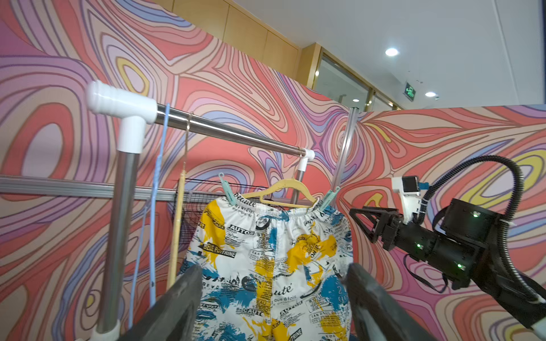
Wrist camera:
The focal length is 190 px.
In this photo, which edge of the mint clothespin at [230, 197] faces toward the mint-green clothespin at [330, 195]: left or right? right
Would shifting the mint clothespin at [230, 197] to the right, in the camera's view, reduce its clearance from the mint-green clothespin at [330, 195]? yes
